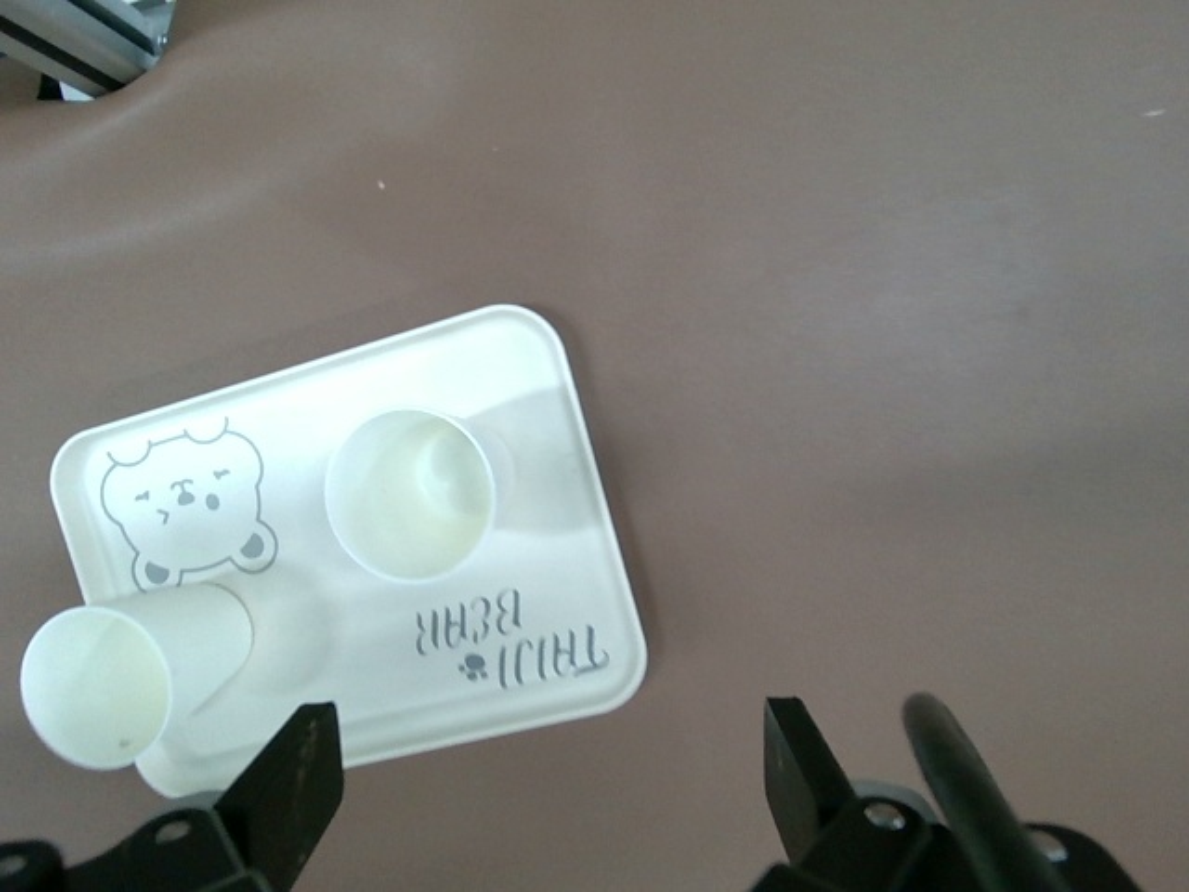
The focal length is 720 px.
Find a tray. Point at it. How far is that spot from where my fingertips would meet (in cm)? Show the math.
Where the fingertips would meet: at (551, 710), depth ≈ 16.4 cm
Tray: at (558, 400), depth ≈ 37.9 cm
Forward = object depth − fingertip depth = 37.9 − 16.4 = 21.5 cm
Right of the fingertips ≈ -1.1 cm
Down from the fingertips ≈ -8.5 cm
Distance = √(forward² + right² + down²) = √(21.5² + (-1.1)² + (-8.5)²) = 23.1 cm
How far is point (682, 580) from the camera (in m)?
0.38
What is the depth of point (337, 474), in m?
0.32
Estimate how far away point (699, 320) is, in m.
0.37
